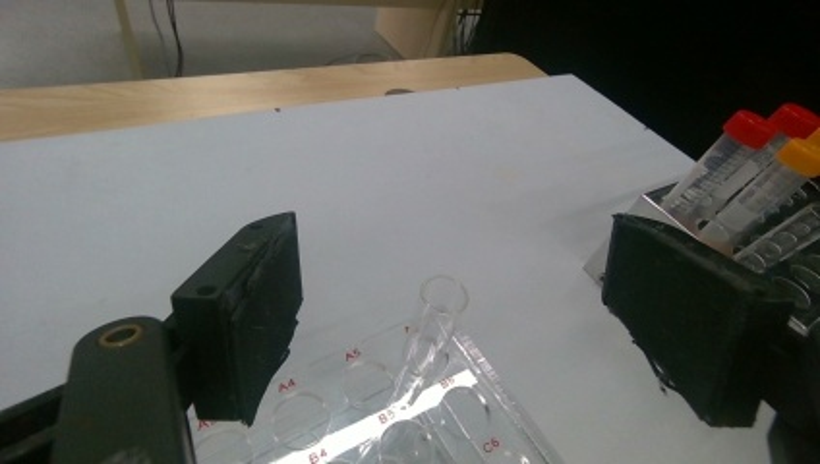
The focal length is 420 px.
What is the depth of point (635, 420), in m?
0.231
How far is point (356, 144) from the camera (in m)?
0.353
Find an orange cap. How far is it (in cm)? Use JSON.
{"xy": [797, 155], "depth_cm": 21.6}
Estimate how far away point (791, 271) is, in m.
0.230
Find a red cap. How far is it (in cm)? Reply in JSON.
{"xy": [747, 128], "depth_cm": 21.3}
